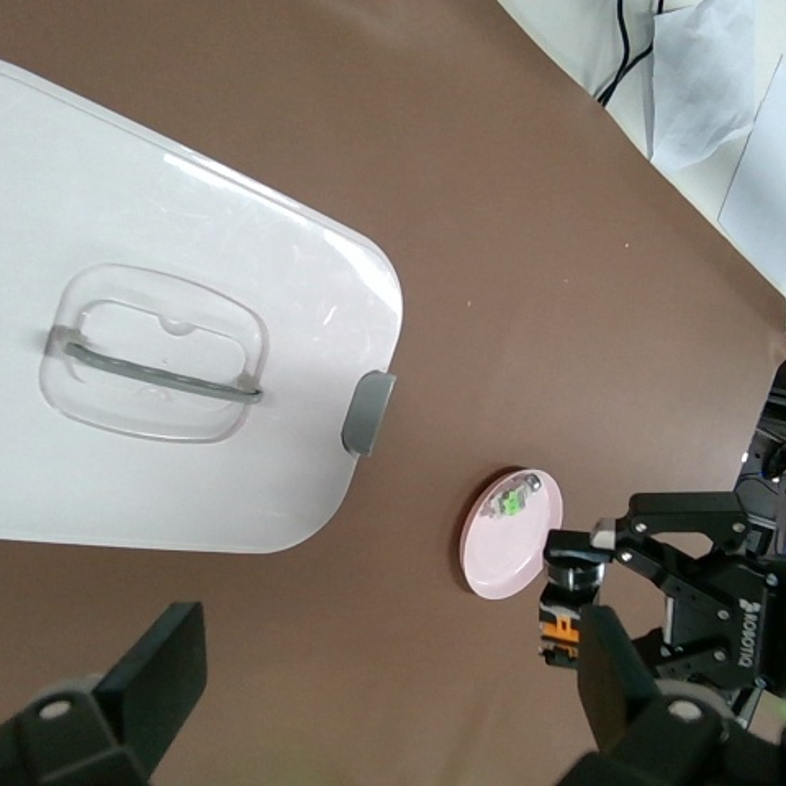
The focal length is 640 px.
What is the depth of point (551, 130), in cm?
72.5
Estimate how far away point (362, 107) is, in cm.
57.6
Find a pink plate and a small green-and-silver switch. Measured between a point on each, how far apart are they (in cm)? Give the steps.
Pink plate: at (493, 549), depth: about 82.8 cm
Small green-and-silver switch: at (516, 500), depth: about 82.2 cm
Difference in the image plane: about 7.1 cm
Depth difference = 82.8 - 82.2 = 0.6 cm
Distance = sqrt(difference in the image plane^2 + depth difference^2) = sqrt(7.1^2 + 0.6^2) = 7.1 cm
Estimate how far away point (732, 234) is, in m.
1.041
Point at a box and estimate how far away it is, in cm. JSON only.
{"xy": [0, 180], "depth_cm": 30.4}
